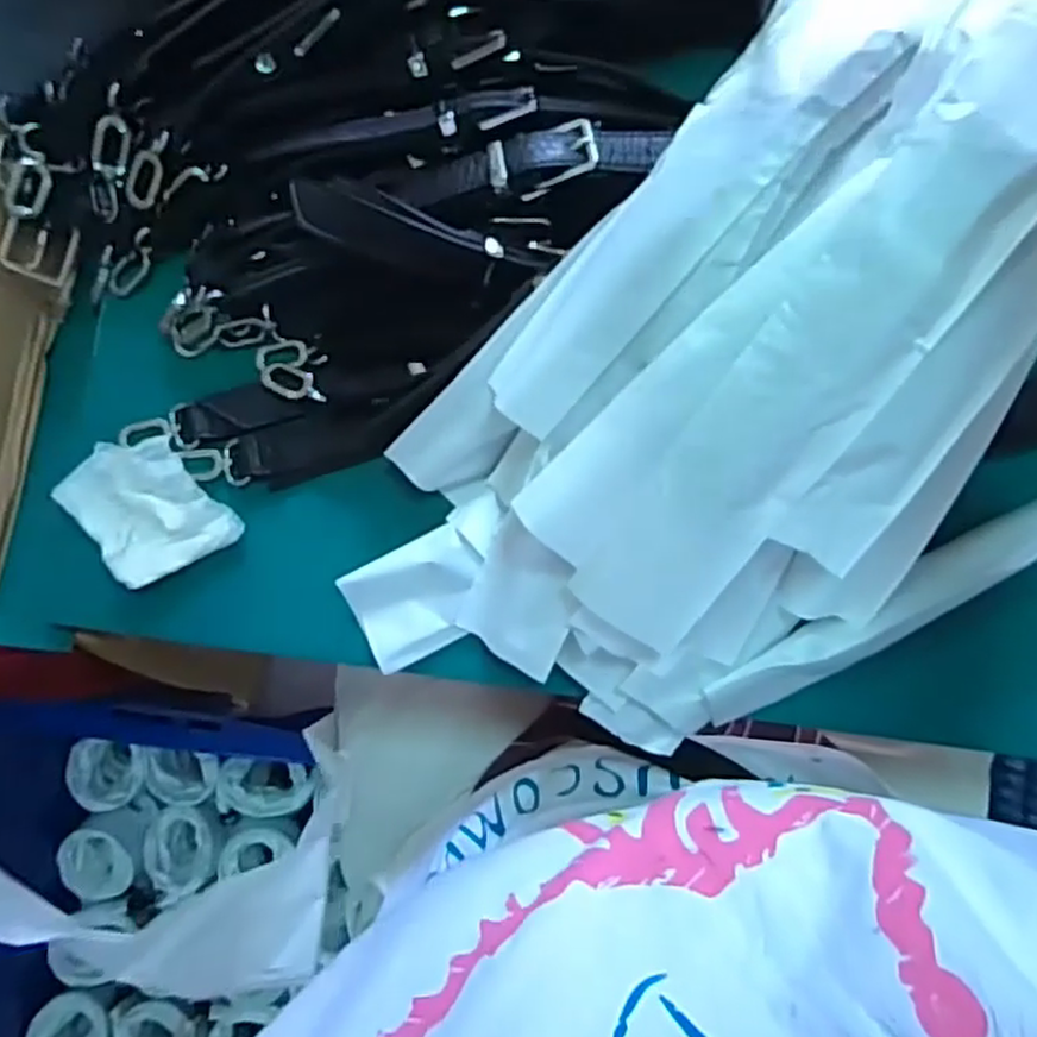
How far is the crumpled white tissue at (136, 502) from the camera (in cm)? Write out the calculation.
Edges: (97, 444), (202, 559)
True size ≈ 8.4 cm
Apparent size = √((202 − 97)² + (559 − 444)²) = 156 px
Focal length ≈ 840 px
Depth = focal length × true size / apparent size = 840 × 8.4 / 156 = 45.2 cm
